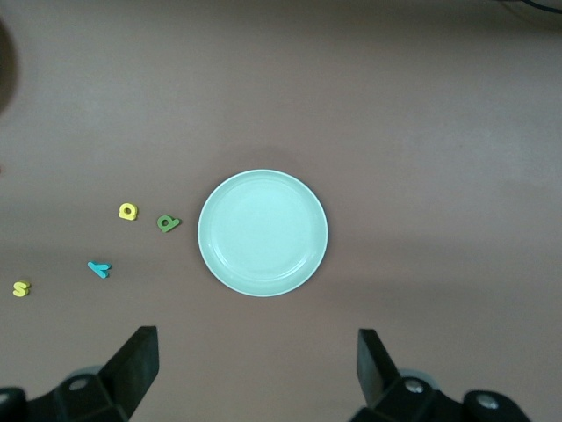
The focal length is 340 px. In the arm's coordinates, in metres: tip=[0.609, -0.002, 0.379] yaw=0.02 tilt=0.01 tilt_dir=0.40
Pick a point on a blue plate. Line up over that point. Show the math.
Blue plate: pixel (262, 232)
Where the gripper would land: (271, 223)
Gap right in the image: about -0.015 m
Gap up in the image: about -0.015 m
Image right, in the arm's axes = (cos(yaw), sin(yaw)) = (cos(0.02), sin(0.02)) = (1.000, 0.020)
Image up, in the arm's axes = (-sin(yaw), cos(yaw)) = (-0.020, 1.000)
Move = gap right * image right + gap up * image up = -0.015 * (1.000, 0.020) + (-0.015) * (-0.020, 1.000) = (-0.015, -0.015) m
Goal = tip + move = (0.609, -0.002) + (-0.015, -0.015) = (0.594, -0.017) m
Distance to move = sqrt((-0.015)^2 + (-0.015)^2) = 0.021 m
Lined up to begin with (within 0.02 m)? 0.021 >= 0.02, so no
